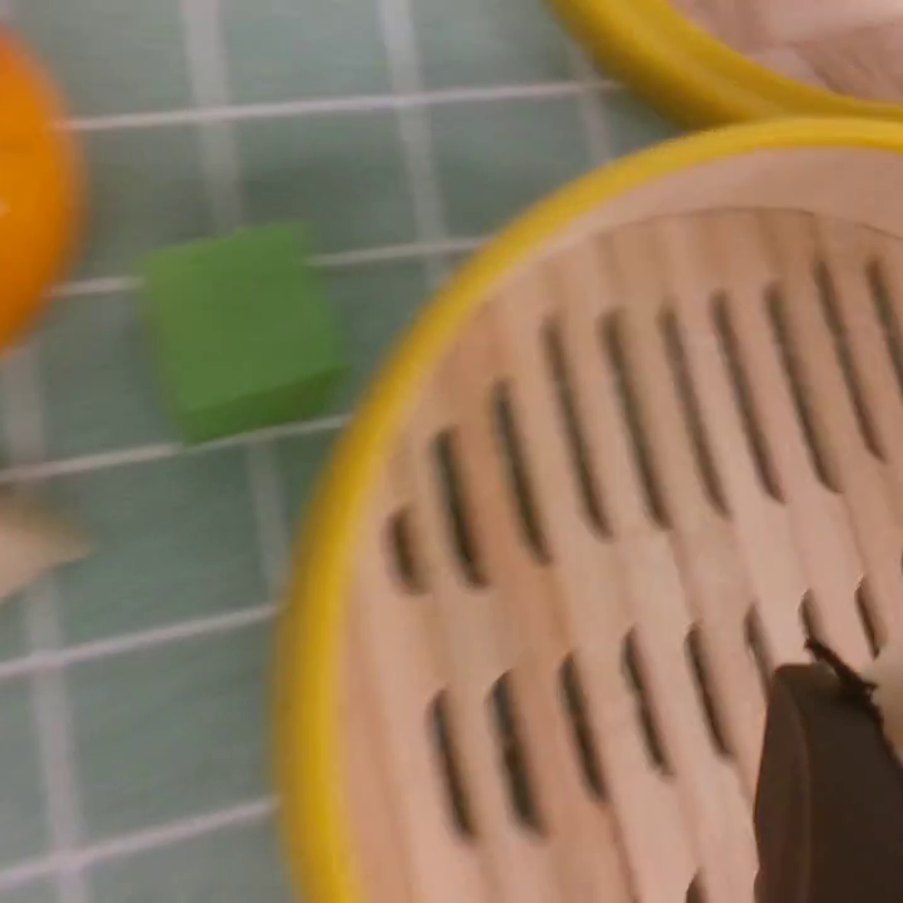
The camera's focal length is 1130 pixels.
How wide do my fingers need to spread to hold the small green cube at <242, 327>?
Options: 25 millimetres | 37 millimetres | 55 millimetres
37 millimetres

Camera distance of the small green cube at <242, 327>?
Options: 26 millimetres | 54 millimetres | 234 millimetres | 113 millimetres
234 millimetres

